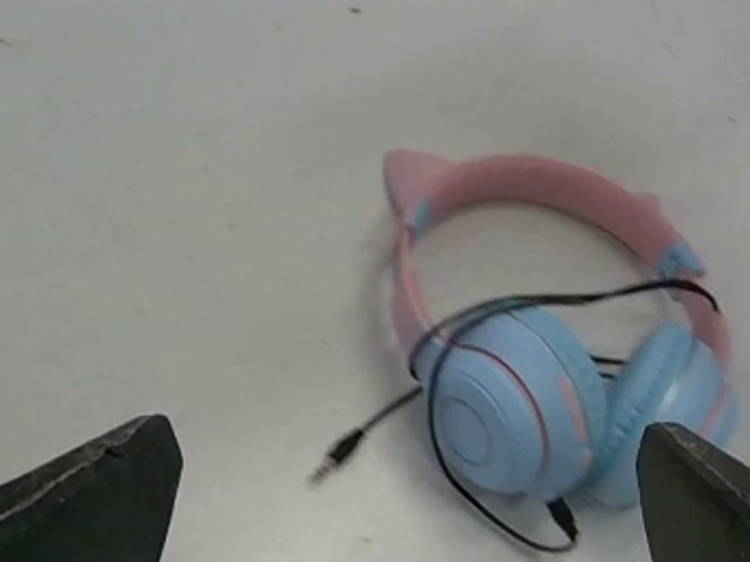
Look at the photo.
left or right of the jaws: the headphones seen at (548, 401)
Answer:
right
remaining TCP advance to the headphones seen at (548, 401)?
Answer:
12.2 centimeters
